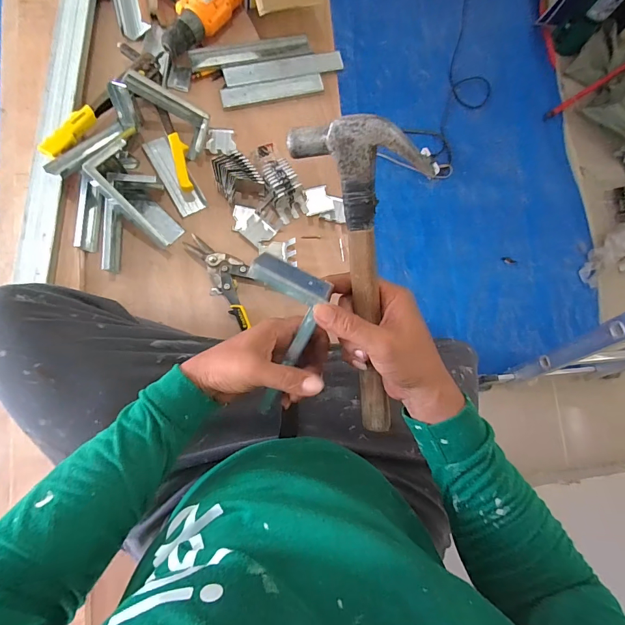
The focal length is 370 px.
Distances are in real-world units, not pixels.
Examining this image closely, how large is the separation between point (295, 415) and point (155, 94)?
561 mm

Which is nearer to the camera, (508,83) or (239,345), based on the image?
(239,345)

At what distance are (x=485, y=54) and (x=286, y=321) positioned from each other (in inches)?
71.62

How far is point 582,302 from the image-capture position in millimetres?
1496

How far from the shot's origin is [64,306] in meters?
0.47

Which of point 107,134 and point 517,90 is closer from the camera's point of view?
point 107,134

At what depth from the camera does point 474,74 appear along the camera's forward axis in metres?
1.59

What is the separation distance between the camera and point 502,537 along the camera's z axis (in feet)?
1.06

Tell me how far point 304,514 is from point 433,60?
1889 millimetres

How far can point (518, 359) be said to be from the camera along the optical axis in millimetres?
1482

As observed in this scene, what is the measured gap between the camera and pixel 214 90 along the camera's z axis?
26.89 inches

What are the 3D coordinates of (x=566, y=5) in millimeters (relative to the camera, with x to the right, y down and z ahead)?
(1084, -1309, 1571)

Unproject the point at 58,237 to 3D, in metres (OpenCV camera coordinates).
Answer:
(-0.407, -0.121, 0.592)

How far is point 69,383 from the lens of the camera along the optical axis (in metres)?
0.43

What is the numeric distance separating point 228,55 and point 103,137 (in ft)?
0.91

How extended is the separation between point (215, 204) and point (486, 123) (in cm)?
146.5

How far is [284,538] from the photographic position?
0.950 feet

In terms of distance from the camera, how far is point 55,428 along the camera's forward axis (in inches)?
17.01

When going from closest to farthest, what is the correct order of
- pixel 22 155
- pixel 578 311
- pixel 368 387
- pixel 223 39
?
1. pixel 368 387
2. pixel 22 155
3. pixel 223 39
4. pixel 578 311

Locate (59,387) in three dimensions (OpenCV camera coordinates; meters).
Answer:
(-0.295, 0.088, 0.429)

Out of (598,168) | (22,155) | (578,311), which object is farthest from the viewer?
(598,168)

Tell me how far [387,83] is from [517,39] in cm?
60.8

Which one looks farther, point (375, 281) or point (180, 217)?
point (180, 217)
